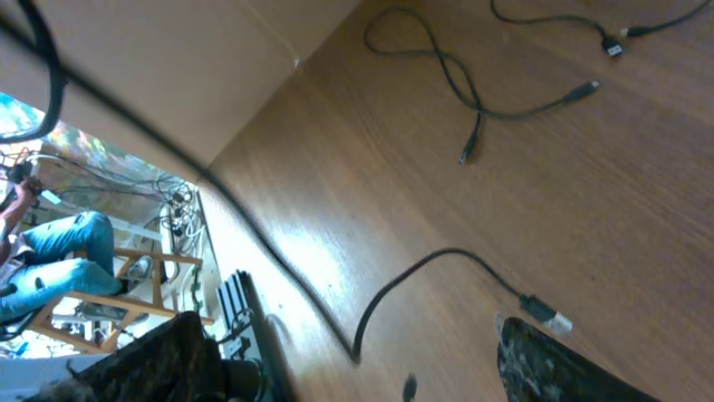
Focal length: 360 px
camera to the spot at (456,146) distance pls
From where the picture was taken, the spot at (456,146) is about 20.3 inches away.
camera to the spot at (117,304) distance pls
From where the picture was taken, the spot at (117,304) is about 63.9 inches away.
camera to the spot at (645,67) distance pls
From where the picture was taken, the spot at (645,67) is about 16.3 inches away.
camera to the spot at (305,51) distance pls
From where the picture was taken, the spot at (305,51) is about 32.4 inches away.
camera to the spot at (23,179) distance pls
From where the picture was taken, the spot at (23,179) is about 67.2 inches away.
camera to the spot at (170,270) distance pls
From where the picture was taken, the spot at (170,270) is about 90.4 inches away.
